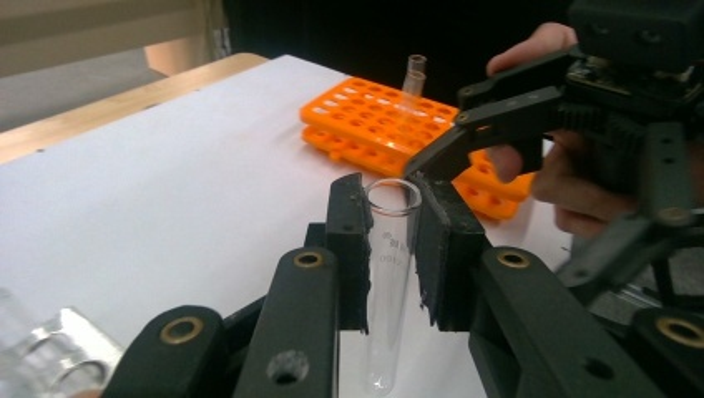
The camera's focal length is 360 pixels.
From where this photo was taken, how far away is the orange rack at pixel (374, 116) (centimeters)?
38.5

From where this photo was taken, how far away is pixel (342, 30) (centimeters)?
123.6

From where this photo was taken, how far away is pixel (664, 168) (centimeters)?
13.0

From where this photo was taken, how far away is pixel (660, 204) (centimeters)?
12.2

From where this photo was taken, how far away is pixel (495, 347) (centimeters)?
6.9

From where this photo was taken, how far away is pixel (276, 53) (centimeters)?
142.9

the depth at pixel (537, 62) (centimeters)?
18.8

How far is pixel (62, 327) from where the picture was taken (centimeters)?
15.8

